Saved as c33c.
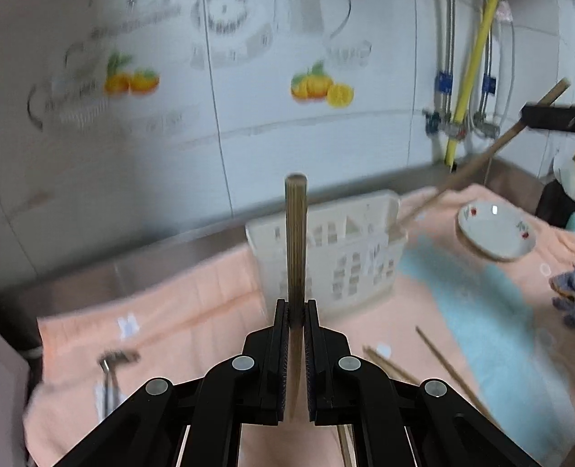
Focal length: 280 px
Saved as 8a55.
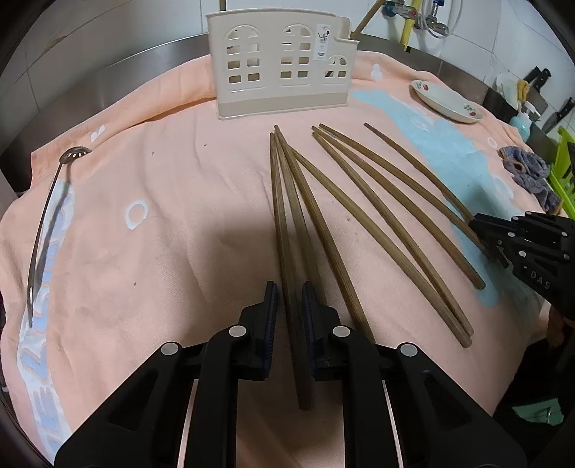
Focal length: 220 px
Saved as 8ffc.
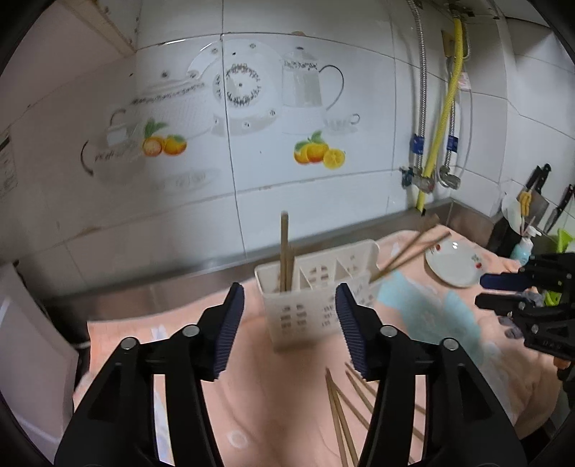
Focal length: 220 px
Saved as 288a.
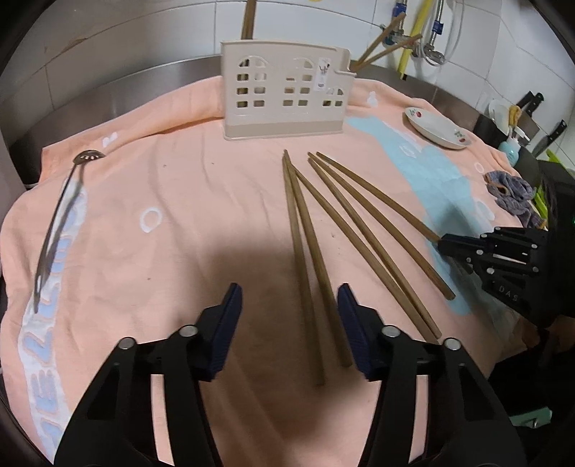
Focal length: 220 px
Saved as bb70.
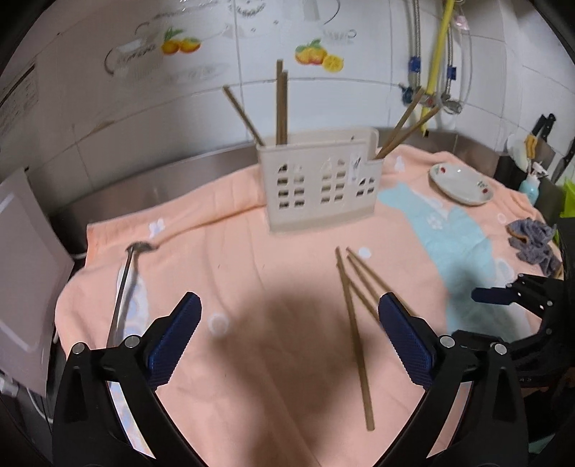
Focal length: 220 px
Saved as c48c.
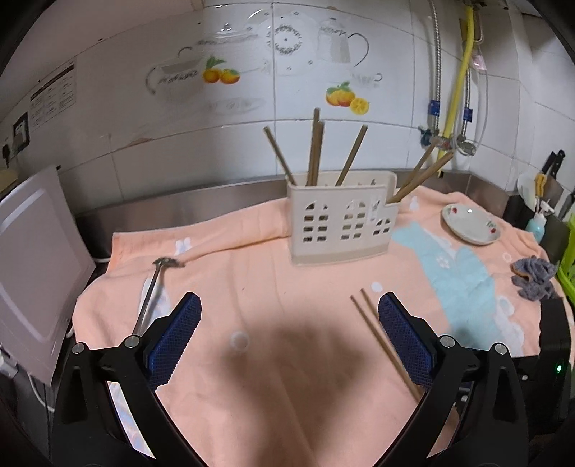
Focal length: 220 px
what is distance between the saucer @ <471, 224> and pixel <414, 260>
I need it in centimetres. 27.6 cm
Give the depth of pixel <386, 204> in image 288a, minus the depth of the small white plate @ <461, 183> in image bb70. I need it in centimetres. -21.5 cm
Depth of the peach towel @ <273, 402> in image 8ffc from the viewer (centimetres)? 24.6 cm
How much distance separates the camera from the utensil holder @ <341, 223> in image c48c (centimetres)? 33.6 cm
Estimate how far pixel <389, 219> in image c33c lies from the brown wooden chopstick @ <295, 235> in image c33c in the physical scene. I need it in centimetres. 29.7 cm
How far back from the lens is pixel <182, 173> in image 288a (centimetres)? 22.5 cm
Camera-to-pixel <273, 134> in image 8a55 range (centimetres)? 22.0 cm
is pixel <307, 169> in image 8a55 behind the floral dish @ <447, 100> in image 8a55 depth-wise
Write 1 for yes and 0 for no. 0
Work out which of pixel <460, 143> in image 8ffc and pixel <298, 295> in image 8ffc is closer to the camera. Pixel <298, 295> in image 8ffc
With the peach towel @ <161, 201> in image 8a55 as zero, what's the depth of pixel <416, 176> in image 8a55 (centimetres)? 3.6 cm
